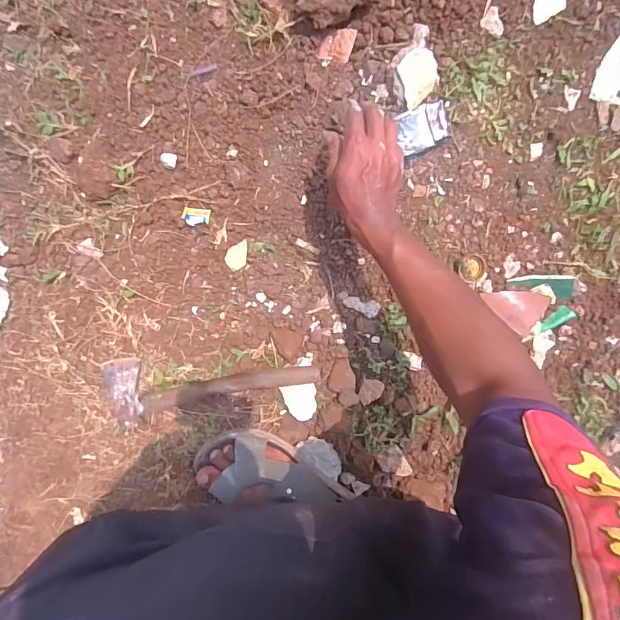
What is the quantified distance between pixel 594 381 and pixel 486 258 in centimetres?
24.2

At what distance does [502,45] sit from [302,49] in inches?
10.66

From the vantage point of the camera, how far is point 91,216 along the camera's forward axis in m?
0.596

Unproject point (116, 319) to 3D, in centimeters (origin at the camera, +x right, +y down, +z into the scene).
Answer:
(-26.7, 1.3, 61.0)

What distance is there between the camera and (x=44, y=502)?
616 mm

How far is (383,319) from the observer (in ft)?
2.080

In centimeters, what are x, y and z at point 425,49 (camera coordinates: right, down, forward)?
(14.9, -33.6, 57.0)

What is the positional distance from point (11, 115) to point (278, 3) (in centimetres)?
37.8

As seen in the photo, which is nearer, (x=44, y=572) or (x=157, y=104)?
(x=44, y=572)

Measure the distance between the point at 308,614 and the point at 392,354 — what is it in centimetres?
38.2

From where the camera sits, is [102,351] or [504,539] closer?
[504,539]

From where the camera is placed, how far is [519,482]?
23.7 centimetres

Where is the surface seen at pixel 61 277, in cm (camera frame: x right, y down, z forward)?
(-33.9, -4.4, 60.3)

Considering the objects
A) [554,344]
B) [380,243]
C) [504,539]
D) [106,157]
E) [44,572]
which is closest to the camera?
[504,539]

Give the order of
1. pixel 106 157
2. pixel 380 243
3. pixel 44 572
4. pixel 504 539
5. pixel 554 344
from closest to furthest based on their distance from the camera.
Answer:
pixel 504 539 < pixel 44 572 < pixel 380 243 < pixel 106 157 < pixel 554 344

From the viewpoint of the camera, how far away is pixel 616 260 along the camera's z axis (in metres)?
0.626

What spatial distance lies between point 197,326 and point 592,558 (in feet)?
1.733

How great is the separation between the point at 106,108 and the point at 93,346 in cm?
31.8

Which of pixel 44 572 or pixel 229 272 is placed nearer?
pixel 44 572

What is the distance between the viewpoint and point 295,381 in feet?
1.977

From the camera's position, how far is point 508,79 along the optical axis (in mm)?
607

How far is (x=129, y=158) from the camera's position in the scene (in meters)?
0.590

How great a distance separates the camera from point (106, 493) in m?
0.623
